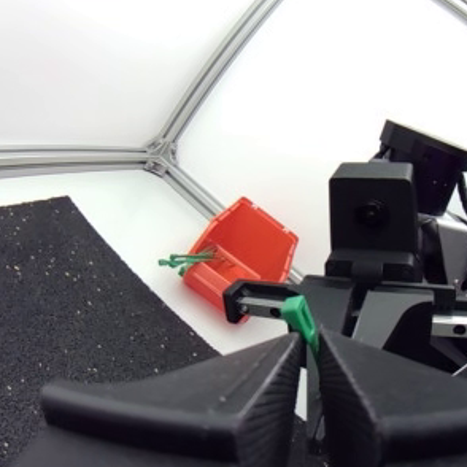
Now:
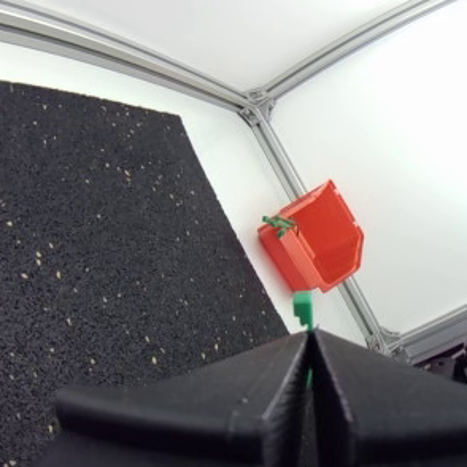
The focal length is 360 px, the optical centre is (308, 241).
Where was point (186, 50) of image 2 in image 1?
[61, 132]
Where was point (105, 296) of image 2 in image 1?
[9, 384]
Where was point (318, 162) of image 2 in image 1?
[236, 185]
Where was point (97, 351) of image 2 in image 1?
[9, 435]
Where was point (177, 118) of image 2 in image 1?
[65, 198]
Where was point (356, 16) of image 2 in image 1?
[215, 31]
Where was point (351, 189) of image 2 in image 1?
[278, 200]
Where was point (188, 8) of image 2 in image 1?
[40, 95]
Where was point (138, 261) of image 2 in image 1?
[38, 344]
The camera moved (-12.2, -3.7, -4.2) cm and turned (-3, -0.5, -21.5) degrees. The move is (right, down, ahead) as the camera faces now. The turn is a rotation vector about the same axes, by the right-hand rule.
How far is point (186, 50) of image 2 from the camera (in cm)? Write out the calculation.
Same point in image 1: (61, 132)
Lens distortion: too large to triangulate
Depth ≈ 56.1 cm
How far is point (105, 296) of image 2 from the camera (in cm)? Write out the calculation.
Same point in image 1: (9, 384)
Lens distortion: too large to triangulate
Depth ≈ 26.9 cm
